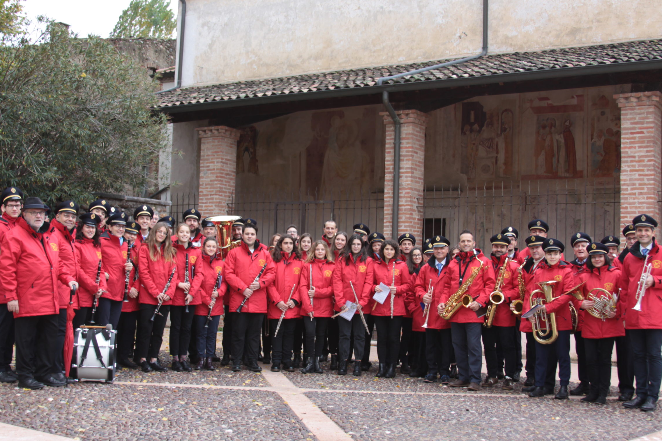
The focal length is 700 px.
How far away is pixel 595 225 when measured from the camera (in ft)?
46.6

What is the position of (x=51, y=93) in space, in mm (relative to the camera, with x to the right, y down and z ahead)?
(-4581, -2092, 11350)

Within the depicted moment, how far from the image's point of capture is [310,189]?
17.3 metres

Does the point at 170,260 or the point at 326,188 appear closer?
the point at 170,260

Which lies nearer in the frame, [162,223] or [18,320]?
[18,320]

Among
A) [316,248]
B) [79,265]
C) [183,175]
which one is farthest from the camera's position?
[183,175]

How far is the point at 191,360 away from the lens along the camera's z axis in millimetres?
8800

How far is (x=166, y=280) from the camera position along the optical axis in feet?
26.3

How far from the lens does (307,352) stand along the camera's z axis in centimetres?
875

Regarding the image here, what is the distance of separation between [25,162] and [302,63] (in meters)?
7.55

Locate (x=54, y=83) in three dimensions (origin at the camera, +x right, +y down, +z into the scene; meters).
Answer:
(-4.57, -2.27, 11.45)

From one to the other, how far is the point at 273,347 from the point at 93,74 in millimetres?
6602

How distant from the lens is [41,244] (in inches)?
261

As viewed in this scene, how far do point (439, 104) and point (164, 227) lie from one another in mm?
7203

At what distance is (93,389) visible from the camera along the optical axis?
6.50m

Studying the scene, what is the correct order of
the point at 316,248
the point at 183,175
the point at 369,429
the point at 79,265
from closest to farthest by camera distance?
the point at 369,429, the point at 79,265, the point at 316,248, the point at 183,175

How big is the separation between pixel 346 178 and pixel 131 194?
16.9 feet

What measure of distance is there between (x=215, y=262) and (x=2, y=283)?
276 cm

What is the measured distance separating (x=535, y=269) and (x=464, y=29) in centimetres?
856

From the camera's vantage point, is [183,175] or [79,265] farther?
[183,175]

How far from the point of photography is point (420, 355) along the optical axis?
28.7 ft

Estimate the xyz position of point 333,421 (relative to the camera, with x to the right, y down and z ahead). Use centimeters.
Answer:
(2, 166, 579)

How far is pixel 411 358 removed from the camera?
29.7ft
